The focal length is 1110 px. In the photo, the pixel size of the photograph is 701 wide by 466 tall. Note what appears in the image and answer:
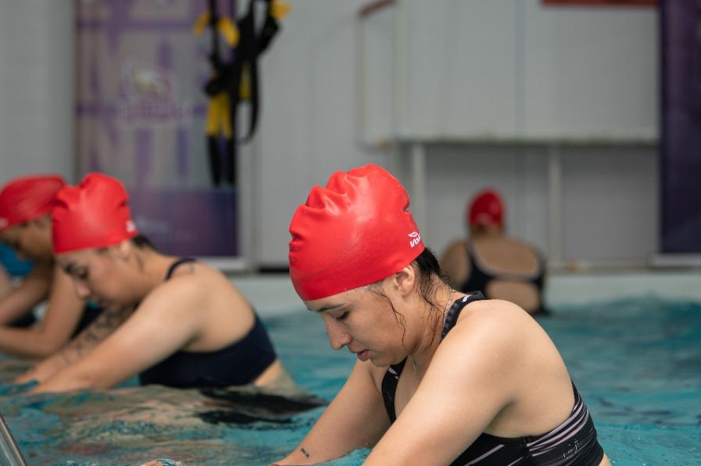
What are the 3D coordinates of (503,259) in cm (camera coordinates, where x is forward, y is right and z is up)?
(670, 92, -16)

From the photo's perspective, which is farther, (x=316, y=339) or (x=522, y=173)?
(x=522, y=173)

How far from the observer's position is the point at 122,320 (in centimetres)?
436

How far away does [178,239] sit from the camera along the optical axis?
8.43 meters

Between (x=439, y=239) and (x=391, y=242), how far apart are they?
7.48m

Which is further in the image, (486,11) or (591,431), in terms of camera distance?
(486,11)

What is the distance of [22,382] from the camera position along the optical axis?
168 inches

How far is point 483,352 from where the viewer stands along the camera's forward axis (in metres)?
2.11

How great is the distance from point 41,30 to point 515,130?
13.4 feet

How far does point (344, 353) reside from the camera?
234 inches

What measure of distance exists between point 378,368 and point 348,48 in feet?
23.2

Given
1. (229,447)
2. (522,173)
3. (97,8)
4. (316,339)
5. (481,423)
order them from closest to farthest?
(481,423)
(229,447)
(316,339)
(97,8)
(522,173)

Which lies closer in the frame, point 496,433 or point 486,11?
point 496,433

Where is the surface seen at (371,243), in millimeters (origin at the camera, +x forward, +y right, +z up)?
(2178, 42, -21)

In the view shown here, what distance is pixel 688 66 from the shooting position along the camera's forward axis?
27.8ft

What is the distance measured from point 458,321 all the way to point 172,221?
637cm

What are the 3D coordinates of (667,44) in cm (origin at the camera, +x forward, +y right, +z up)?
(847, 243, 144)

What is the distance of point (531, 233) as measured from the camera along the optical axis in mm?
9851

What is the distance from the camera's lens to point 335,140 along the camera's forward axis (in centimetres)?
938

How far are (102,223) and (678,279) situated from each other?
18.0 feet

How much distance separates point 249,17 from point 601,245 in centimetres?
499

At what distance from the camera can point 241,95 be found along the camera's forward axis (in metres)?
6.55

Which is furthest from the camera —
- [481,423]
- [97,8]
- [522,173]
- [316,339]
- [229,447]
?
[522,173]
